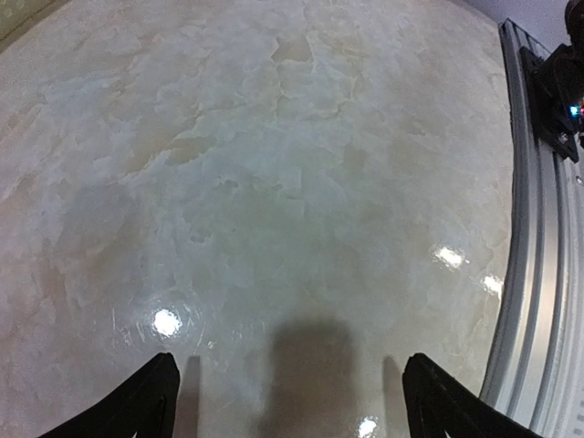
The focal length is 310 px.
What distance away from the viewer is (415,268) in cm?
15.0

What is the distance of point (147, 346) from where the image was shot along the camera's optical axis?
0.114m

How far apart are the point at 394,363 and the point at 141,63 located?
9.09 inches

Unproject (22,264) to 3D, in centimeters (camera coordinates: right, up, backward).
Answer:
(-13.3, -2.5, -11.4)

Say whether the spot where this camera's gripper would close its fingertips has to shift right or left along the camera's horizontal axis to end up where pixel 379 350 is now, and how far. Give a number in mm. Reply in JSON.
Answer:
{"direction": "right", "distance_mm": 41}

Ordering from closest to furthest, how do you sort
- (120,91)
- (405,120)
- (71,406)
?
1. (71,406)
2. (120,91)
3. (405,120)

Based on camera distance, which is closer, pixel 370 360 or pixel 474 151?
pixel 370 360

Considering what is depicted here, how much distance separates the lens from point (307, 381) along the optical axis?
120 mm

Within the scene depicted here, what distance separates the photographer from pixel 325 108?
18.3 cm

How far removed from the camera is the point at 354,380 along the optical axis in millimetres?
123

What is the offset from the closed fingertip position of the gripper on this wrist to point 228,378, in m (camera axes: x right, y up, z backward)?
(-0.026, -0.016, -0.022)

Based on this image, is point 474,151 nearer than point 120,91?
No

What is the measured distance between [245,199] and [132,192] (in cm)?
5.7

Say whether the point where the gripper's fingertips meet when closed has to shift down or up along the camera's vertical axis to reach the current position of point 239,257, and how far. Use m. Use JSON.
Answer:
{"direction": "up", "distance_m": 0.033}

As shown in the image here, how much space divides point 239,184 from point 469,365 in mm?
154

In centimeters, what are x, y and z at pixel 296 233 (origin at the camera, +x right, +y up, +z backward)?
(0.3, -0.9, -14.7)

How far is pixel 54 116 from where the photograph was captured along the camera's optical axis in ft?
0.489

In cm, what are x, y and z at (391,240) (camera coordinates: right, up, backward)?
(5.2, -1.4, -15.4)

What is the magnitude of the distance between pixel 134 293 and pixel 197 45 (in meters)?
0.168

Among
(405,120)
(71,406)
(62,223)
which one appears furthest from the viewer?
(405,120)

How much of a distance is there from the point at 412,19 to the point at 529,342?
0.309 metres

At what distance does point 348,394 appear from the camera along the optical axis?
0.392 ft

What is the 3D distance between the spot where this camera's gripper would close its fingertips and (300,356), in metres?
0.033

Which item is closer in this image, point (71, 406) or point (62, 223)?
point (71, 406)

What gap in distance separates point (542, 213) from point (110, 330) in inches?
11.38

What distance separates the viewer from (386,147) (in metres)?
0.179

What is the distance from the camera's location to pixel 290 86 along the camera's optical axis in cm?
18.6
